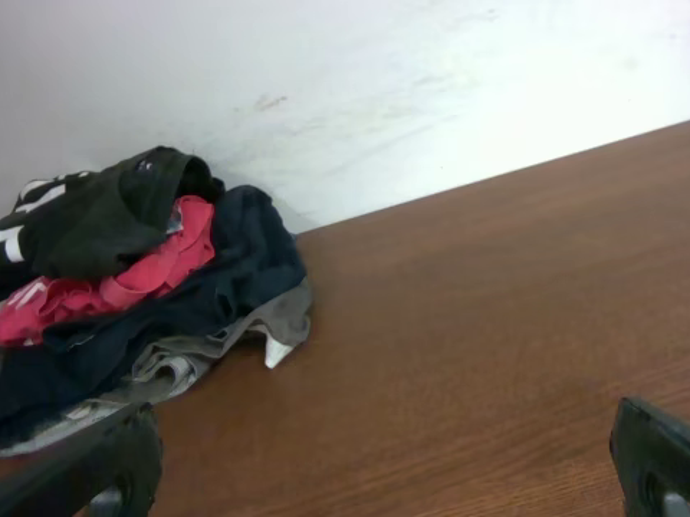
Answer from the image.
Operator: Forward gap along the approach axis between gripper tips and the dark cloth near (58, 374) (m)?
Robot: Close to 0.228 m.
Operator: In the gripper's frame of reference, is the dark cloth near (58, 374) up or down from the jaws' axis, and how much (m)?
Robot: You'd move 0.180 m down.
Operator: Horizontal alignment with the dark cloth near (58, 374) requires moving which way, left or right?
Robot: Confirmed: left.
